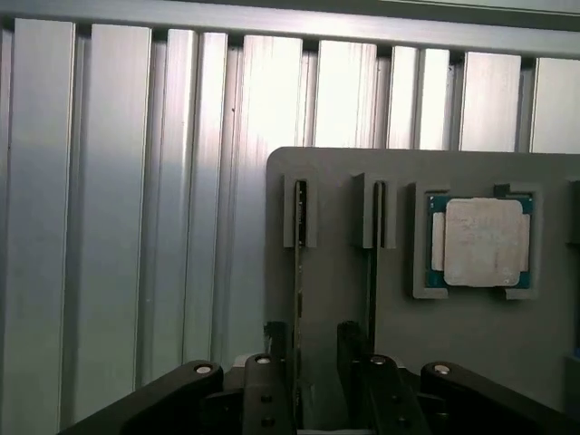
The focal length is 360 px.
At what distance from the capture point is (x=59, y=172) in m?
0.186

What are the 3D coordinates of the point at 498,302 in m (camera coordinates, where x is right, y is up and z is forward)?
(0.111, -0.042, 0.187)

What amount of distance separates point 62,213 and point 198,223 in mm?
72

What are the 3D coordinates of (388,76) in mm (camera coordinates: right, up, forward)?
(54, 79, 192)

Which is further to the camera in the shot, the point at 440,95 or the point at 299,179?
the point at 440,95

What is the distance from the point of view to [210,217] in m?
0.189

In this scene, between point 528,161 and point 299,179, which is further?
point 528,161

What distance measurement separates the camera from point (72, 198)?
0.614 ft

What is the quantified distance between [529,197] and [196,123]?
0.174 m

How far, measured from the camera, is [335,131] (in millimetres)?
189

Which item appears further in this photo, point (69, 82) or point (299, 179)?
point (69, 82)

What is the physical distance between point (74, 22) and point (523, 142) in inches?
9.80

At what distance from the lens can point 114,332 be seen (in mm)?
188

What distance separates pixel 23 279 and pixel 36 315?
0.067ft

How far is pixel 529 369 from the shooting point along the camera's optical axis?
18.8 centimetres

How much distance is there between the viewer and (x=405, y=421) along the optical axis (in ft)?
0.248

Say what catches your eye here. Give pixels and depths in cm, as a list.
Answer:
- grey holder (471, 336): 18.7 cm
- square silver processor (480, 241): 17.2 cm
- ram (299, 273): 17.2 cm

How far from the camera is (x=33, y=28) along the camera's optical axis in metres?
0.184
